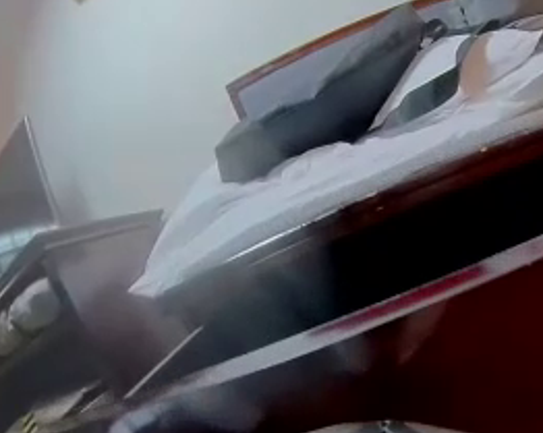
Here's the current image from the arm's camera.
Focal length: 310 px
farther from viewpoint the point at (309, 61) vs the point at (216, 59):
point at (216, 59)
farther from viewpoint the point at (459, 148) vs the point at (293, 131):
point at (293, 131)
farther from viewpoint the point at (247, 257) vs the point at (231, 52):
point at (231, 52)
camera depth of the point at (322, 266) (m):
0.313
